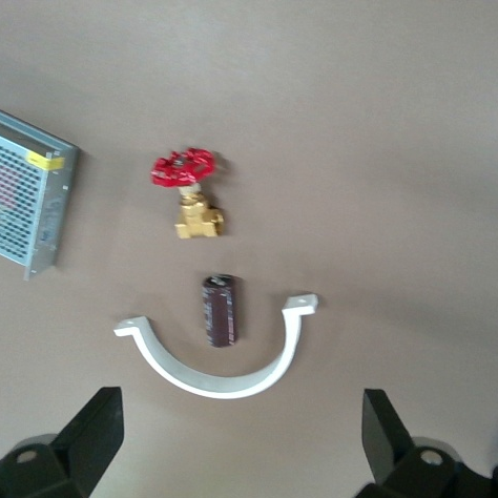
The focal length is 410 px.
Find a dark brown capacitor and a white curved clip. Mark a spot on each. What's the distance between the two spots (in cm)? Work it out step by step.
Dark brown capacitor: at (219, 286), depth ≈ 36.4 cm
White curved clip: at (209, 386), depth ≈ 41.1 cm
Offset across the image ≈ 10.6 cm
Depth offset = 41.1 − 36.4 = 4.7 cm
Total distance = √(offset across the image² + depth offset²) = √(10.6² + 4.7²) = 11.6 cm
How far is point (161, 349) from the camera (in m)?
0.420
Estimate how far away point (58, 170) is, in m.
0.350
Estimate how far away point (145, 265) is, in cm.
39.4
